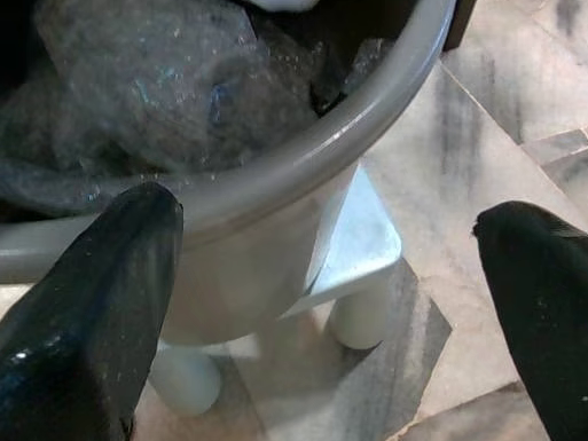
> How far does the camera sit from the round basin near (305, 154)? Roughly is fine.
It's about 6 inches away.
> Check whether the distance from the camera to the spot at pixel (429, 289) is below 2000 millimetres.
yep
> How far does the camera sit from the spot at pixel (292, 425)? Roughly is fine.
Around 25 inches.
